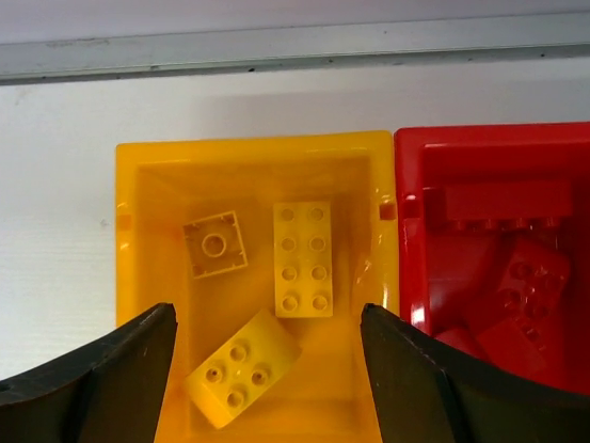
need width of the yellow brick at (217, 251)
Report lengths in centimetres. about 3.1cm
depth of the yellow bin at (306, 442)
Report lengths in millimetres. about 232mm
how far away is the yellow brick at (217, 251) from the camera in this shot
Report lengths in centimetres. about 23.5cm
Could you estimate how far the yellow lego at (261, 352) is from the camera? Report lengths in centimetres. about 21.4cm
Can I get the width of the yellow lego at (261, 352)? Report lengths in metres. about 0.032m
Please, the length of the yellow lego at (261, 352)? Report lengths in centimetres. about 5.9cm
